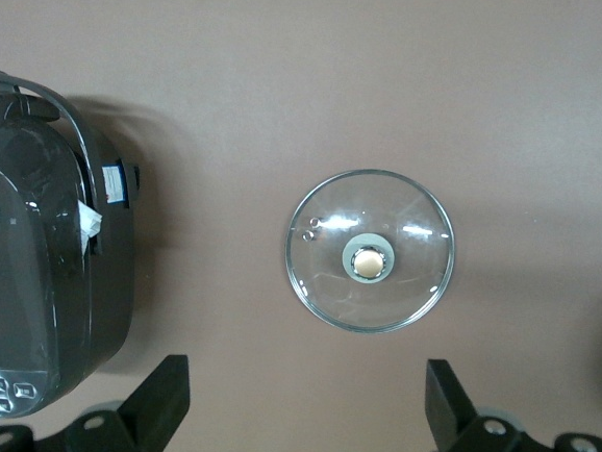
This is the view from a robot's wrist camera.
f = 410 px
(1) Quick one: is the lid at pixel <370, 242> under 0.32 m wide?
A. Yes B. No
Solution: A. Yes
